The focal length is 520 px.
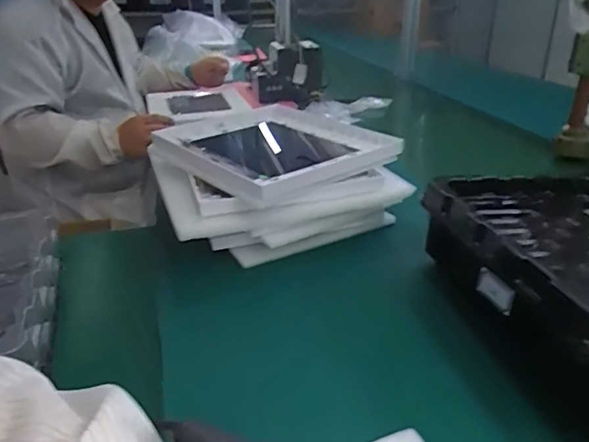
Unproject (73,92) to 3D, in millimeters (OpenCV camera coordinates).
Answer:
(-523, -305, 1228)

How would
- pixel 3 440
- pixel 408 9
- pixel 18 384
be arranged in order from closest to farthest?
1. pixel 3 440
2. pixel 18 384
3. pixel 408 9

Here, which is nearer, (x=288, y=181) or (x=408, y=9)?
(x=288, y=181)

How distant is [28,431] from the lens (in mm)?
233

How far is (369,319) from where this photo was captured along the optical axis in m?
0.660

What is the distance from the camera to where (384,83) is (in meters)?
1.626

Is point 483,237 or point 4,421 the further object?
point 483,237

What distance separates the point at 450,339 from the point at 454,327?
16mm

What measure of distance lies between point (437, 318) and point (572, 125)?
0.603 meters

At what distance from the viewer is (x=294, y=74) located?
138.3 cm

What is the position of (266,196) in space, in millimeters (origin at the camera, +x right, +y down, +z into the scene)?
(-33, -29, 619)

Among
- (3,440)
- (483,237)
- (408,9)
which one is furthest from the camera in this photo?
(408,9)

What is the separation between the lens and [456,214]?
0.554 m

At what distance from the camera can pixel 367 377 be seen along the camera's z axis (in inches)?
25.66

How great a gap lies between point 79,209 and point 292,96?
63.9 cm

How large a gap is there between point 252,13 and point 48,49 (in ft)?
5.628

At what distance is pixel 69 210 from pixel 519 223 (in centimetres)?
113.3

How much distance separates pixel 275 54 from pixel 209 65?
0.182 metres

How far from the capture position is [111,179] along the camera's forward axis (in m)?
1.245

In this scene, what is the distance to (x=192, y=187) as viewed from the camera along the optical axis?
70.0 centimetres

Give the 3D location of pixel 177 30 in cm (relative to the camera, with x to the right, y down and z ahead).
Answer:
(-53.1, -86.6, 235.6)

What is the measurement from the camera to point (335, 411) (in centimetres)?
65.6
